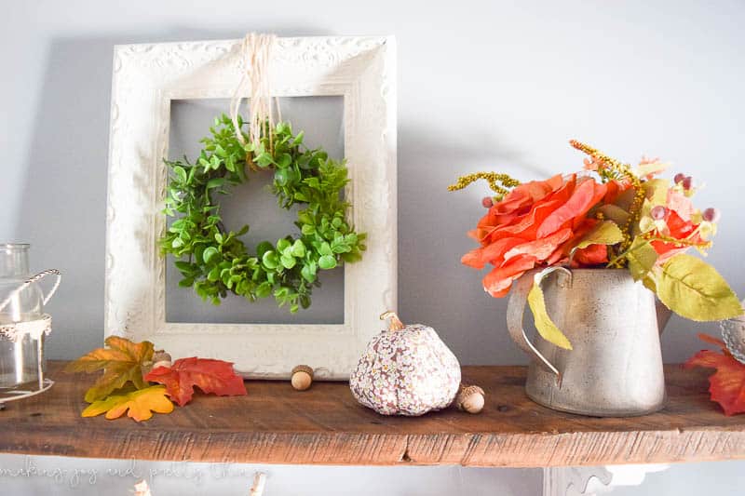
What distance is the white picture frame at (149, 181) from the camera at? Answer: Approximately 0.797 m.
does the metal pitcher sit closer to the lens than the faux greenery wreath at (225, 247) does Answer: Yes.
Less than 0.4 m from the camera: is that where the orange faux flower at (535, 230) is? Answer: No.
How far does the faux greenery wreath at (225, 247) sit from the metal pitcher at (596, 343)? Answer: Around 0.416 m, point to point.
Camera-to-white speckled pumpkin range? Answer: I'd say 0.607 m.
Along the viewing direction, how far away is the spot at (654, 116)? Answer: The camera is 0.826 m from the spot at (654, 116).
